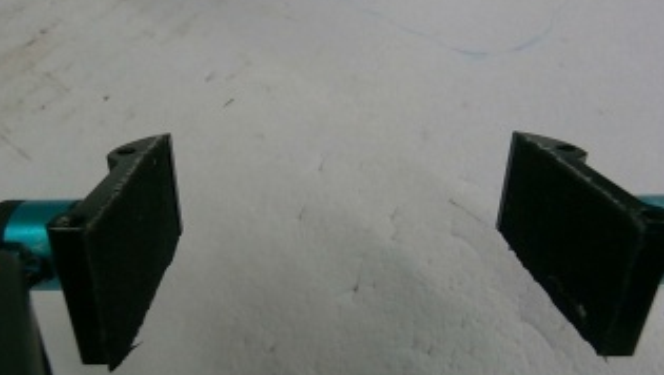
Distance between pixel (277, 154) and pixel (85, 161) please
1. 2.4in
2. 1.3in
1
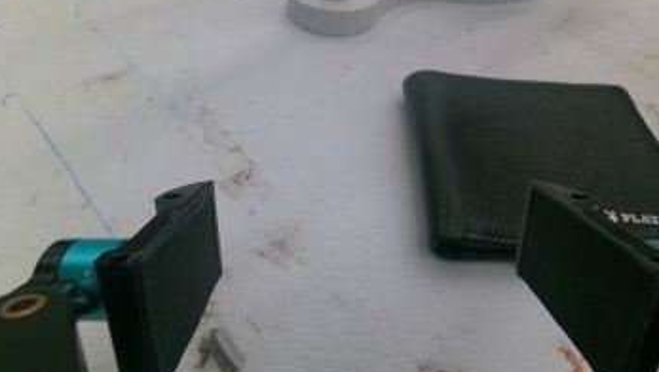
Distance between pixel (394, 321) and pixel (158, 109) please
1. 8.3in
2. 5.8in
2
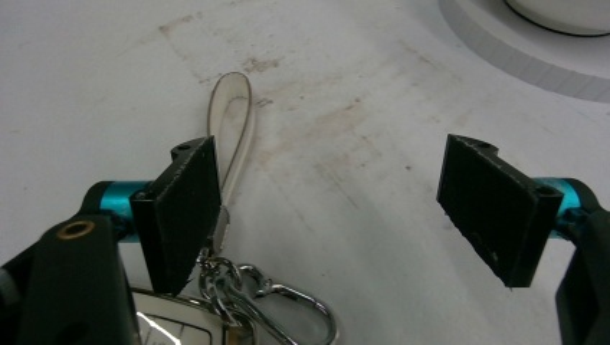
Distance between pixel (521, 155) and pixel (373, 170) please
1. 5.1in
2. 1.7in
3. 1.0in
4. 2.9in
4
